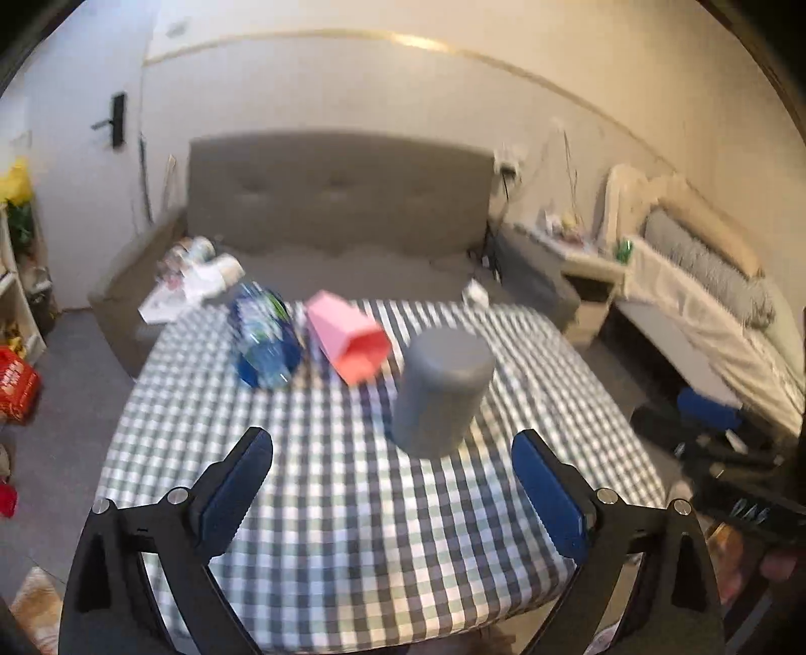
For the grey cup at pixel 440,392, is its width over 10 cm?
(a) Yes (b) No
b
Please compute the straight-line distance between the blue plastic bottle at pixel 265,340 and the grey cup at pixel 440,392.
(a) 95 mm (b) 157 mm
b
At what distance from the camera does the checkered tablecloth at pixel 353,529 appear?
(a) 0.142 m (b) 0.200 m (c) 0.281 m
b
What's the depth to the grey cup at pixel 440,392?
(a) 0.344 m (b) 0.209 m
b
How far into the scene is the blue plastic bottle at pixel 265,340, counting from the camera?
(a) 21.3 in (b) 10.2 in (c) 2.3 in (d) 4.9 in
b
